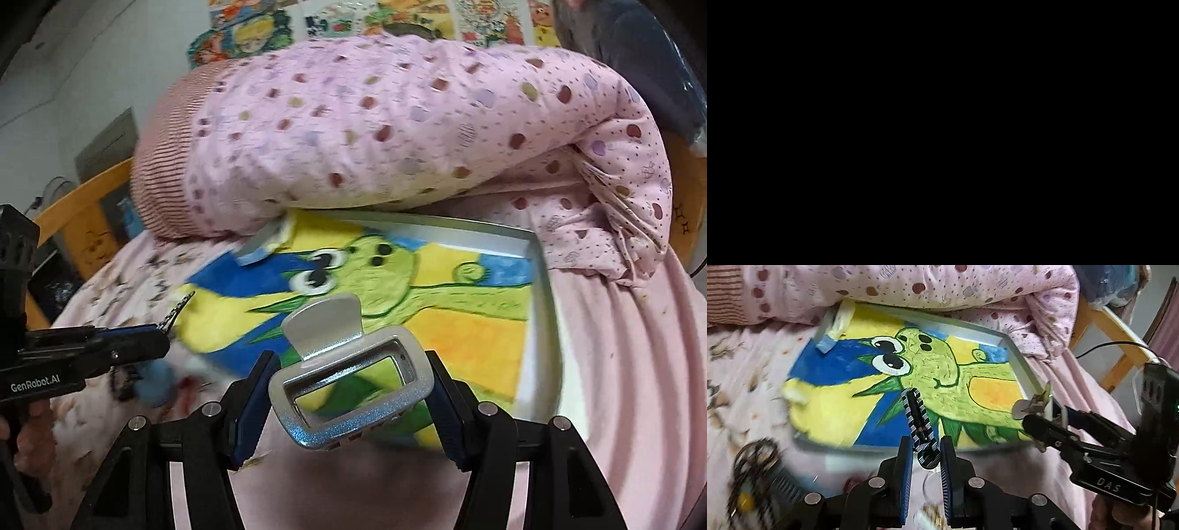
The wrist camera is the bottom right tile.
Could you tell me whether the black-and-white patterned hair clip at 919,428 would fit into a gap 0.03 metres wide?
yep
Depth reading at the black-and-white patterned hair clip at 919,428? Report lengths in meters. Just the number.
0.127
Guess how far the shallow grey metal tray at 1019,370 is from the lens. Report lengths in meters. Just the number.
0.372
